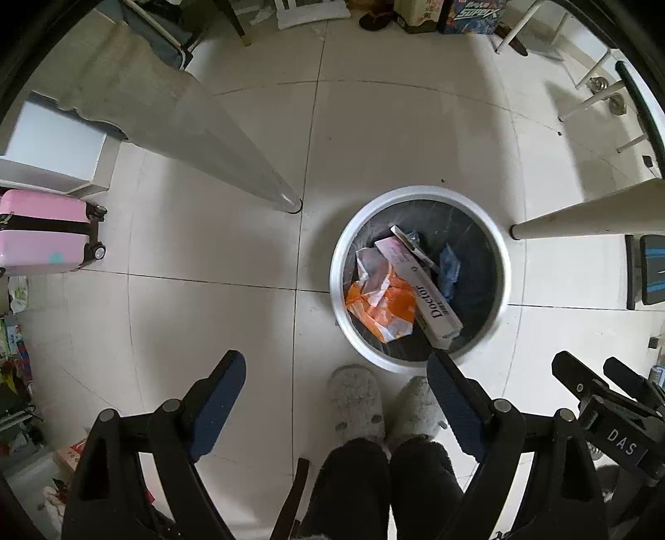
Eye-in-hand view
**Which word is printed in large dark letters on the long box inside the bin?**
Doctor

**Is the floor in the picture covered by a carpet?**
No, it is tiled.

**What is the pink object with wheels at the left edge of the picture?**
A suitcase

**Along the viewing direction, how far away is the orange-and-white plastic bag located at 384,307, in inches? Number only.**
11.9

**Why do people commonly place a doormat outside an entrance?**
A doormat allows people to wipe dirt and moisture from their shoes before entering.

